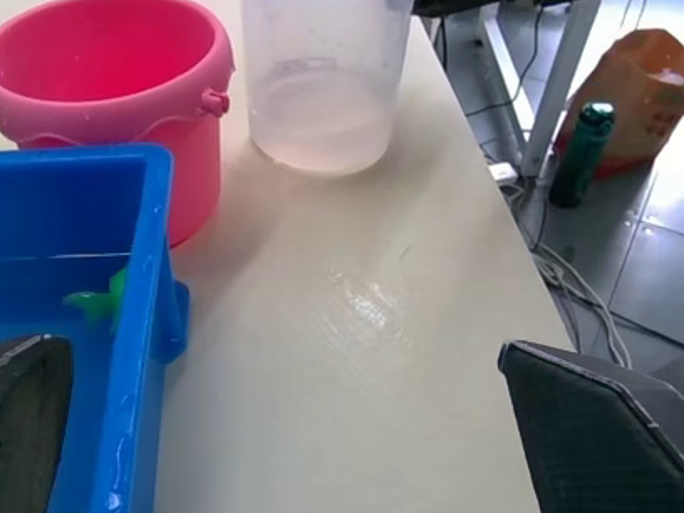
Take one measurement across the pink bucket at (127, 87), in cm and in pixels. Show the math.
Physical size ≈ 12.0 cm
Opposite edges: (16, 17), (219, 145)
Apparent size = √((219 - 16)² + (145 - 17)²) = 240 px
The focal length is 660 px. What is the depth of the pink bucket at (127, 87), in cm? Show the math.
Distance = focal length × physical size / apparent size = 660 × 12.0 / 240 = 33.0 cm
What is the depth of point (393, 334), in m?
0.31
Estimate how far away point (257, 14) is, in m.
0.34
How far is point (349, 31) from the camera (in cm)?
32.9
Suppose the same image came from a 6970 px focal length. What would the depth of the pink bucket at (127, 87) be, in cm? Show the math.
Distance = focal length × physical size / apparent size = 6970 × 12.0 / 240 = 348.5 cm
